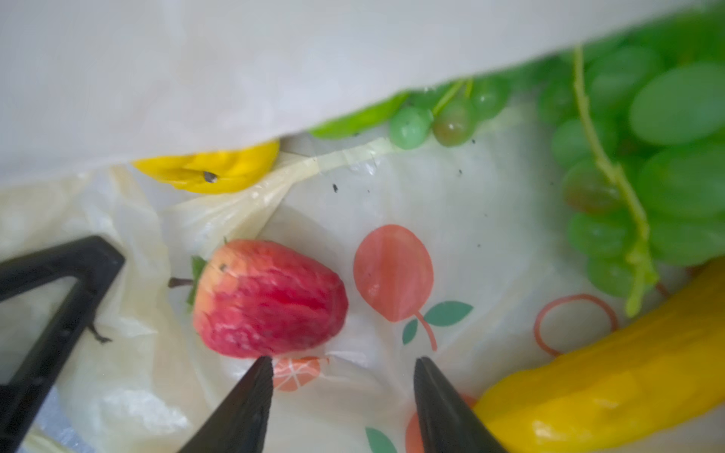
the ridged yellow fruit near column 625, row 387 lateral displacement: Right 9.7 cm.
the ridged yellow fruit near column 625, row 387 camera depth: 8.8 cm.
